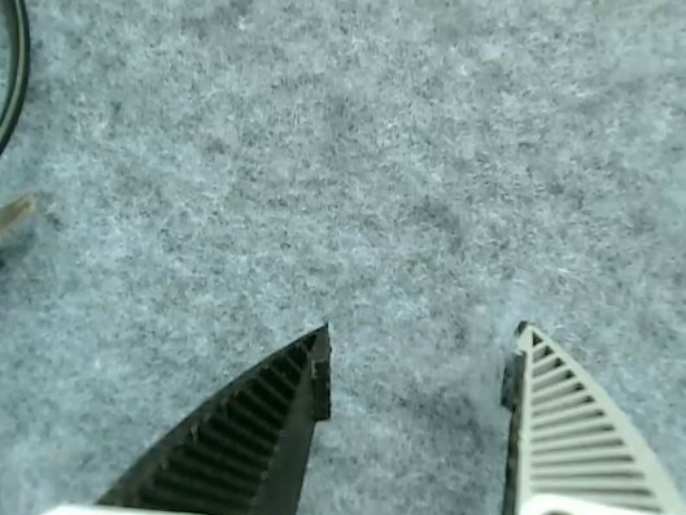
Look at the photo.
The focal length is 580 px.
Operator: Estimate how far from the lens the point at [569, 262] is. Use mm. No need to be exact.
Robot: About 131 mm.
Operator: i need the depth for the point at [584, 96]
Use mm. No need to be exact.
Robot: Its depth is about 134 mm.
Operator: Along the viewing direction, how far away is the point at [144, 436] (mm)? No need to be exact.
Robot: 136 mm from the camera.
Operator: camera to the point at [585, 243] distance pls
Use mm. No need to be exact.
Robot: Somewhere near 132 mm.
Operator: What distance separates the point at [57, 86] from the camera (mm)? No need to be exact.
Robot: Depth: 147 mm.
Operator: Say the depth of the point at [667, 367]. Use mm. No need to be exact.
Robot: Maybe 130 mm.
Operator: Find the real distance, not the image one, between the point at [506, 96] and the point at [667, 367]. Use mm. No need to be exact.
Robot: Close to 71 mm.
